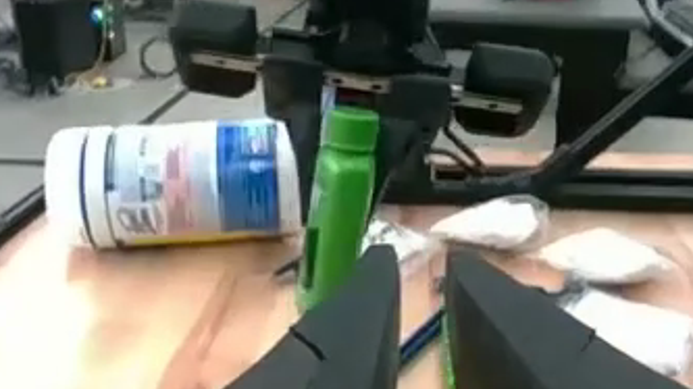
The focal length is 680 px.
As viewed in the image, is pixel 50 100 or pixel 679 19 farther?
pixel 50 100

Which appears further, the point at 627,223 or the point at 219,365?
the point at 627,223

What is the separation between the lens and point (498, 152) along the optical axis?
788 millimetres

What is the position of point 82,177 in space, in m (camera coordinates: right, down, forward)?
(-0.217, -0.014, 0.559)

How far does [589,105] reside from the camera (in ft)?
3.25

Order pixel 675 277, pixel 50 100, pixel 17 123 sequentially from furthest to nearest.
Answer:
pixel 50 100 → pixel 17 123 → pixel 675 277

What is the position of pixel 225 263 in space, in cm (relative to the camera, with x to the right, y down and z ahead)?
(-10.3, 5.8, 58.6)

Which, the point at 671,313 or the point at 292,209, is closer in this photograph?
the point at 671,313

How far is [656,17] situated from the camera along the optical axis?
1.16m

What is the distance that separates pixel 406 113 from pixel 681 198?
460mm

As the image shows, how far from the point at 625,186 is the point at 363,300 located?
671 mm

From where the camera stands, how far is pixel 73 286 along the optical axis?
1.817 ft

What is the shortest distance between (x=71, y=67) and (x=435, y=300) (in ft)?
13.69

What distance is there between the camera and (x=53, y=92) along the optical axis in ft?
13.54

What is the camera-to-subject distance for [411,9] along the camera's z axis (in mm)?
317

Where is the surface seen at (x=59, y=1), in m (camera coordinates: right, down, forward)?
(-1.736, -1.173, 4.043)

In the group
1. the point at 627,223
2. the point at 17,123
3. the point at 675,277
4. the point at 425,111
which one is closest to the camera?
the point at 425,111

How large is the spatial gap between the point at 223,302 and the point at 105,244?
0.431ft

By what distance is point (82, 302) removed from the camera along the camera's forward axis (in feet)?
1.74

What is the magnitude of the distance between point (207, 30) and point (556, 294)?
1.137 feet

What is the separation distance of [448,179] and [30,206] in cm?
41.6

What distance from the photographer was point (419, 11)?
0.32m

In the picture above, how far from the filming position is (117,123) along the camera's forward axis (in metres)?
3.58
